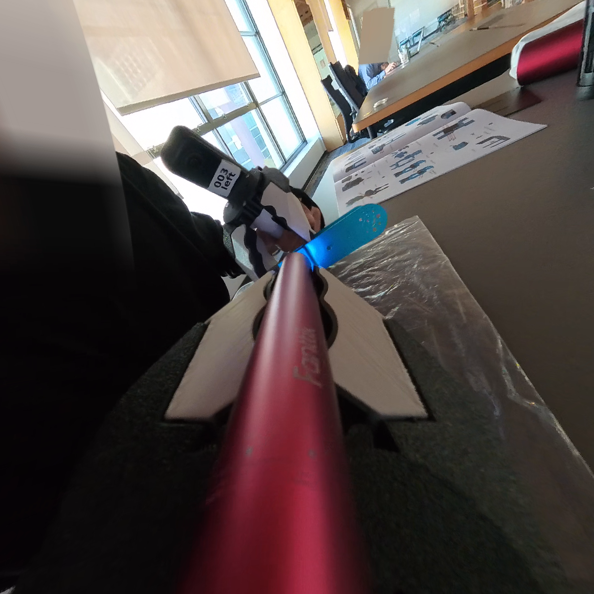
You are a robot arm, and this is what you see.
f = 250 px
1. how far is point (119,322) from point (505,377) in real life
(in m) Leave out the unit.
0.352
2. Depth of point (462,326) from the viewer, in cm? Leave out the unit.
18.5
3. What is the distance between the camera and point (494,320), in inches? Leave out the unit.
6.9
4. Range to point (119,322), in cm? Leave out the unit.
28.1
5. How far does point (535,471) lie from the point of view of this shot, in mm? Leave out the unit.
116
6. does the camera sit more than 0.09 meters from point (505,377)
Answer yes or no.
Yes.
